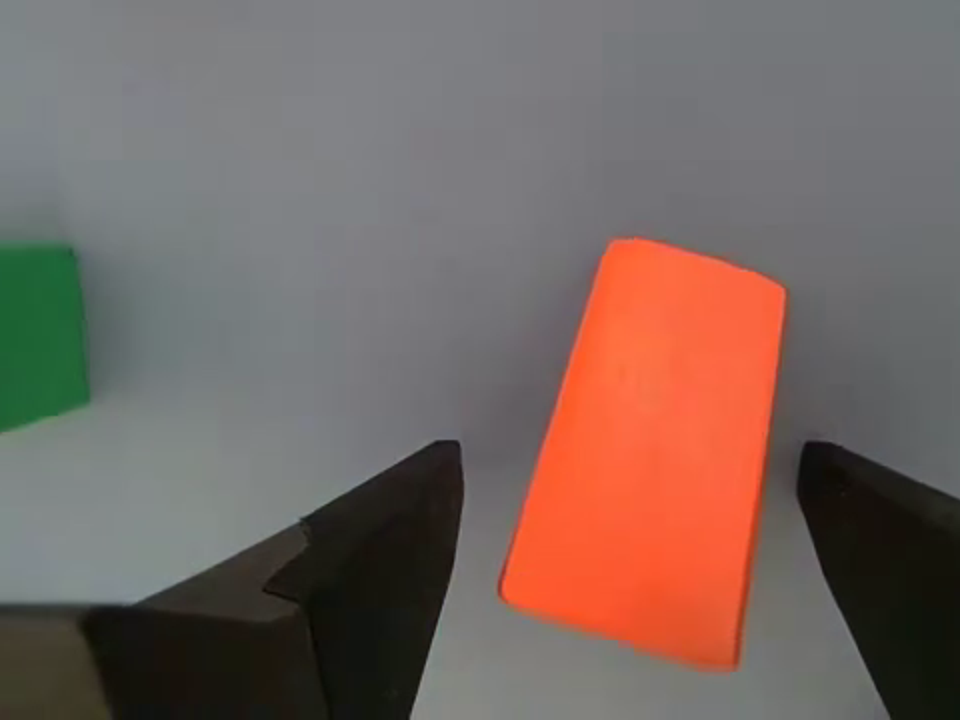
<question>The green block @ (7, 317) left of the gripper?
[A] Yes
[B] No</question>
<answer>A</answer>
